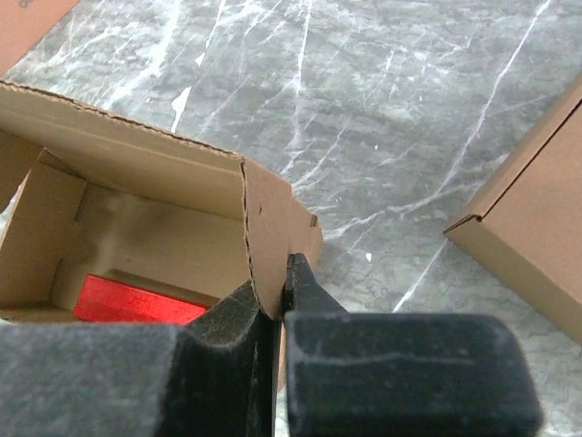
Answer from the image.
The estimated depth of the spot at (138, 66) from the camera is 29.7 centimeters.
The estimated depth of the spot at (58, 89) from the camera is 30.1 centimeters.
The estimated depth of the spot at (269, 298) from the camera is 9.5 centimeters.
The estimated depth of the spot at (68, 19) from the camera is 31.4 centimeters.
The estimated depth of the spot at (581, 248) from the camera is 17.3 centimeters.
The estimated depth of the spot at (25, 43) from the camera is 30.8 centimeters.
